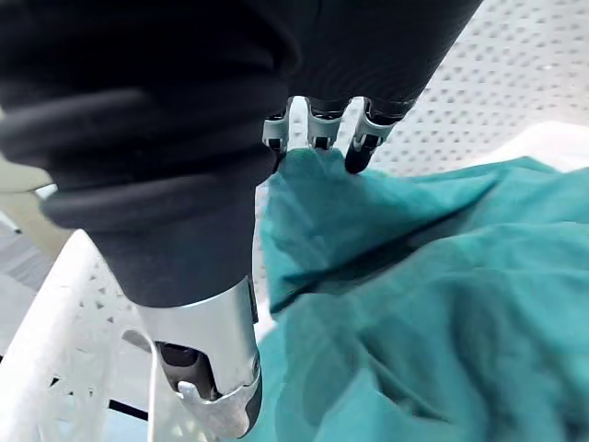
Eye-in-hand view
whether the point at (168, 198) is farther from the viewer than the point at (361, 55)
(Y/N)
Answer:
N.
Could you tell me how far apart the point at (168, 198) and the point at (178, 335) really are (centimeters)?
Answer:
3.7 centimetres.
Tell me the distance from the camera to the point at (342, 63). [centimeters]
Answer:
7.1 centimetres.
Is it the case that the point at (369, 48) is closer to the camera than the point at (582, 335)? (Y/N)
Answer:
Y.
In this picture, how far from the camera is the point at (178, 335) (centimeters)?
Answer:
6.7 centimetres.
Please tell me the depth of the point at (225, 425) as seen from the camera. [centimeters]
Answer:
8.6 centimetres.
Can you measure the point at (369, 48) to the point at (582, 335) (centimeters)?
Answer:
11.3 centimetres.
